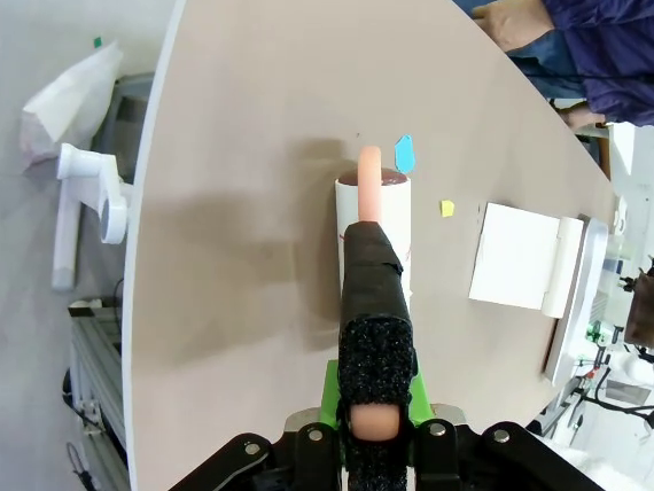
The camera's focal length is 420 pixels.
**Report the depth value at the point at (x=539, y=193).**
about 0.519 metres

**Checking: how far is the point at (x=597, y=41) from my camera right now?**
about 0.472 metres

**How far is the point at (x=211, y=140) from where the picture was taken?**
about 0.193 metres

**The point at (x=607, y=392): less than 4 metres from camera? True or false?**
true

